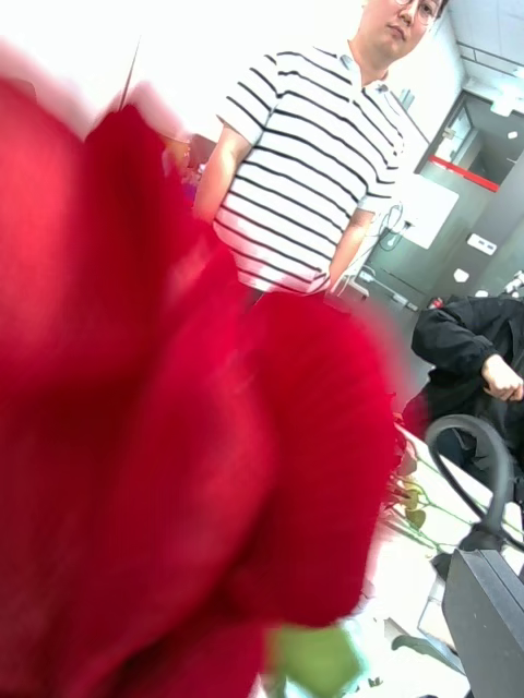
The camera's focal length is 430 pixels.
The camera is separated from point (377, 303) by 511.9 cm.
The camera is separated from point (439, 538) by 69.6 cm.
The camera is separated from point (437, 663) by 50.7 cm.
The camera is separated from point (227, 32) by 224.1 cm.
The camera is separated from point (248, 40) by 238.8 cm.
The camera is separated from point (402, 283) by 501.2 cm.
